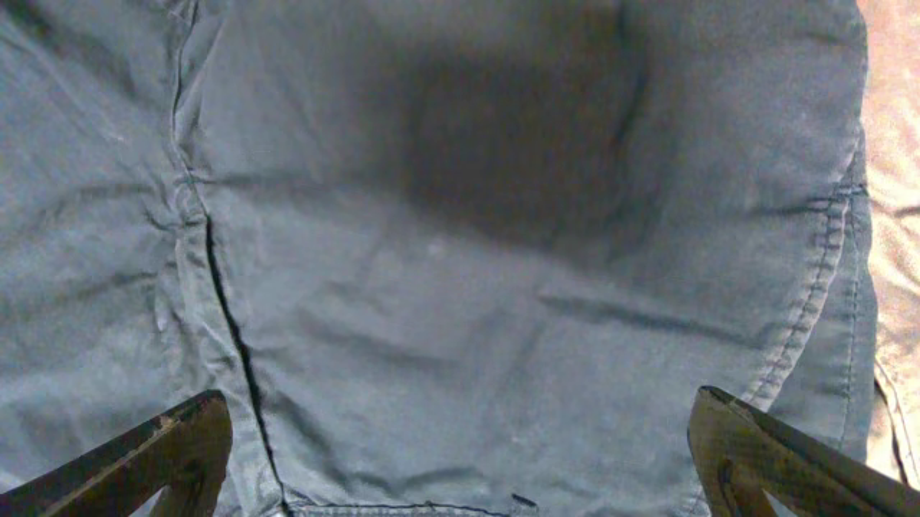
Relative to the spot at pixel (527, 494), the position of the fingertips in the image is higher.
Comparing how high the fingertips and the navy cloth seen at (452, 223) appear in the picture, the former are lower.
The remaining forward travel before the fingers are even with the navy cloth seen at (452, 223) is 12.3 centimeters.
